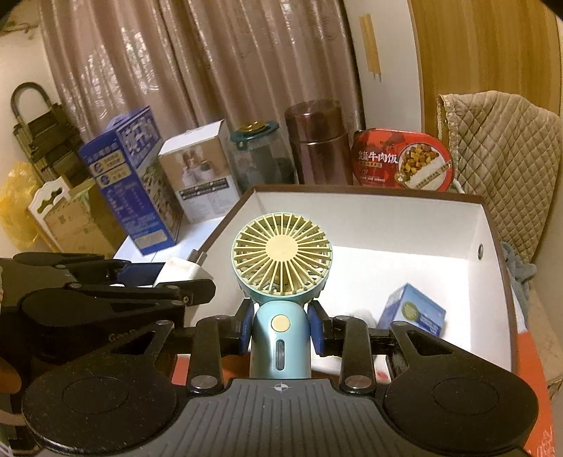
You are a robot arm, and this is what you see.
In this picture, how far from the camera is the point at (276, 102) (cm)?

122 cm.

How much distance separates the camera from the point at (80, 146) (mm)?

1427 mm.

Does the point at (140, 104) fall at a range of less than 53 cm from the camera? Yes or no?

No.

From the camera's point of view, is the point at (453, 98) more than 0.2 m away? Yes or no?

Yes.

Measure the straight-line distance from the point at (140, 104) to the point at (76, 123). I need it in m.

0.66 m.

